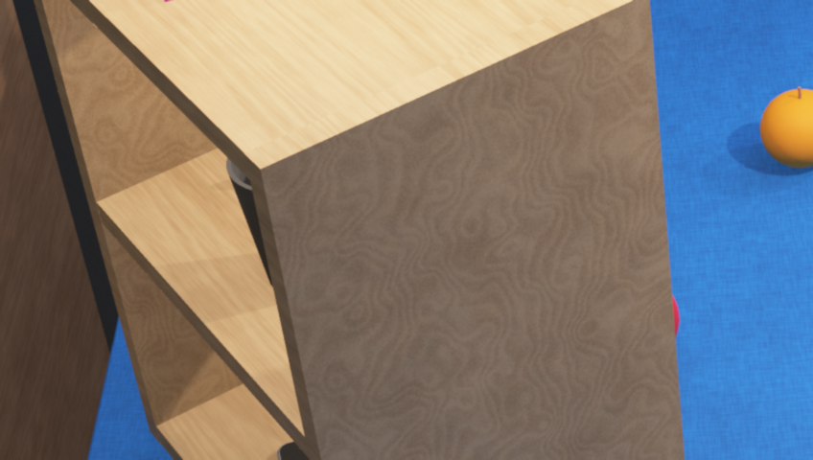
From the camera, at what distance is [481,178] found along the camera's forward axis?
127.1 centimetres

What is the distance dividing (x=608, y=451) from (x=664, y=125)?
507 millimetres

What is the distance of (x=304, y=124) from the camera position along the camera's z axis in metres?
1.21

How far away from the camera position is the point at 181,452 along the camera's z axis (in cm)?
162.8

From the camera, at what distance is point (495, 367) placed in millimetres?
1351

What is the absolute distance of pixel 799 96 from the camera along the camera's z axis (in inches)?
70.59

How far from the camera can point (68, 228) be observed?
2530mm

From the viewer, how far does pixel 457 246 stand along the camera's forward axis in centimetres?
128.7

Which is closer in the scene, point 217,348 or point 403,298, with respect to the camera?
point 403,298

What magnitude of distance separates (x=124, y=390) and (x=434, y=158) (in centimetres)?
54.4

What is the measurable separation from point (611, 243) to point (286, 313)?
0.21m

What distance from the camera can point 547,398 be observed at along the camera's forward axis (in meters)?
1.39

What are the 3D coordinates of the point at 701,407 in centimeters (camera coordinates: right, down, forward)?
(20.6, 12.4, 162.2)

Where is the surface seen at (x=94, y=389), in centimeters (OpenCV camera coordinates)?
(-34.8, 17.8, 259.0)

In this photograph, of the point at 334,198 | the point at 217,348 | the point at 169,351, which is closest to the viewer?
the point at 334,198

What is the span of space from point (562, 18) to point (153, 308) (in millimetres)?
458

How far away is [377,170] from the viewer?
48.37 inches

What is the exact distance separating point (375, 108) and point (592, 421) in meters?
0.30

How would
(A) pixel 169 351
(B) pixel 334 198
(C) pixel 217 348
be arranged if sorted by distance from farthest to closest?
(A) pixel 169 351, (C) pixel 217 348, (B) pixel 334 198

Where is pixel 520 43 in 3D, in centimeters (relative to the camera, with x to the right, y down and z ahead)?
(6.1, -10.0, 124.6)

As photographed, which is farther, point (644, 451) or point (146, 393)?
point (146, 393)

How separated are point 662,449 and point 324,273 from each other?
1.067 feet
